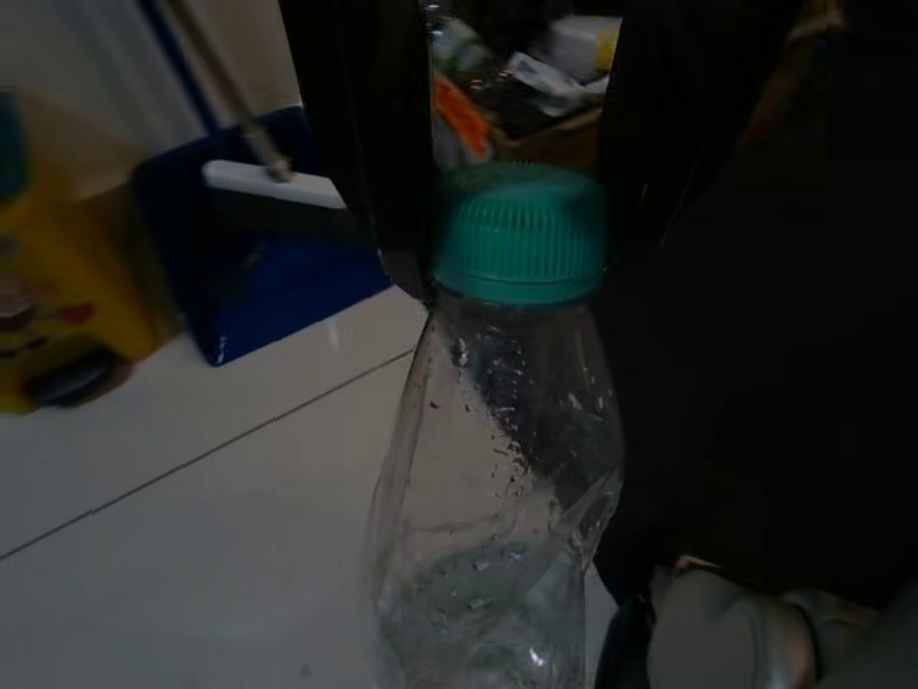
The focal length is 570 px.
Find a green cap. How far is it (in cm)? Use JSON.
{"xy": [521, 228], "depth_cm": 8.0}
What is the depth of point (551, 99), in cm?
71.9
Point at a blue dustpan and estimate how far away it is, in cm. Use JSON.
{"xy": [258, 259], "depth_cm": 77.6}
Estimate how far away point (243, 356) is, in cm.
70.3
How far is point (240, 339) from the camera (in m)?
0.712
